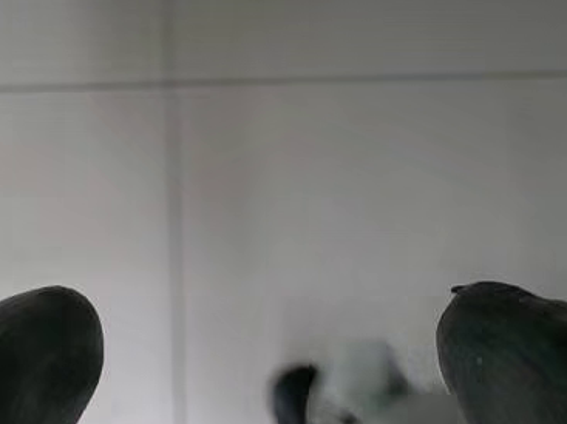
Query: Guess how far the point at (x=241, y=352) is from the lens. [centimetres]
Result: 60.0 cm
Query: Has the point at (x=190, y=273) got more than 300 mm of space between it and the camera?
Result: yes
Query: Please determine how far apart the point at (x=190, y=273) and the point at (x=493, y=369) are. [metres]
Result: 0.543 m
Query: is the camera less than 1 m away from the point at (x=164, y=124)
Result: yes
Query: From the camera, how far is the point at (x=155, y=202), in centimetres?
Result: 63.2 cm
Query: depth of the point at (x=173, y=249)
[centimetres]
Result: 61.9 cm
